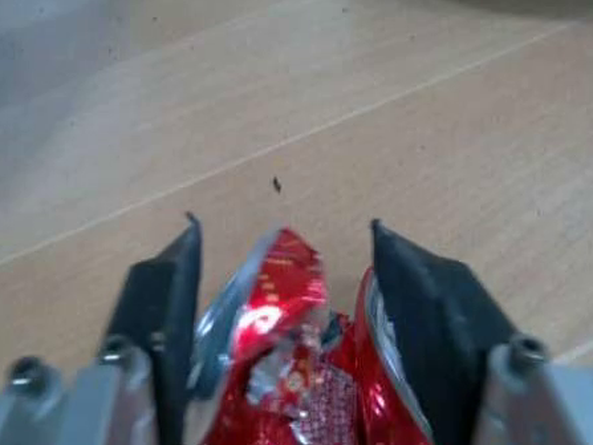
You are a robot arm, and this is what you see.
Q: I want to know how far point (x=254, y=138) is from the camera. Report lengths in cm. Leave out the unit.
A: 26.3
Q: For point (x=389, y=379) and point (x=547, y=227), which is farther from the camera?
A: point (x=547, y=227)
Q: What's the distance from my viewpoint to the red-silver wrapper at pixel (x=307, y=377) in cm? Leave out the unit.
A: 12.5
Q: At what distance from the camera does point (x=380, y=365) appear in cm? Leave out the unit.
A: 12.9
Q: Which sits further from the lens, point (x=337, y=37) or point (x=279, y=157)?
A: point (x=337, y=37)
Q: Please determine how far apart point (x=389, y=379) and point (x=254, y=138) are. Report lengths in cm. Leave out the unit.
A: 16.2
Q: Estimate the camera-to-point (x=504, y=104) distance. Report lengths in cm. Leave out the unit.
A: 25.9
